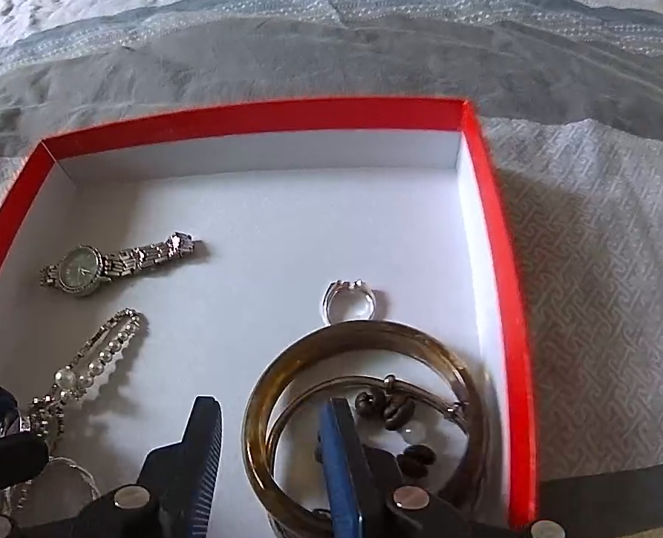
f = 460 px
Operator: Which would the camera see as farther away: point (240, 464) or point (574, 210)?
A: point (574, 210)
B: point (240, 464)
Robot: A
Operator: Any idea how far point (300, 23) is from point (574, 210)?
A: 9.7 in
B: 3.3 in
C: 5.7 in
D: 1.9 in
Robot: A
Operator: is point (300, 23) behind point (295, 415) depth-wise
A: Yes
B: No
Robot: A
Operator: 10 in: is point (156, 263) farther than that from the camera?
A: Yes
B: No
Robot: B
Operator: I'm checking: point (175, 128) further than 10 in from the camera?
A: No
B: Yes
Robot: A
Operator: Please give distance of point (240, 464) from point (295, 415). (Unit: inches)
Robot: 1.0 in
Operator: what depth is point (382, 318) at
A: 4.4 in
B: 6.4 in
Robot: B
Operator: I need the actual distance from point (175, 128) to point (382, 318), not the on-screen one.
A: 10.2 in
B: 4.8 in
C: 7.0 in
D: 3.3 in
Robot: B
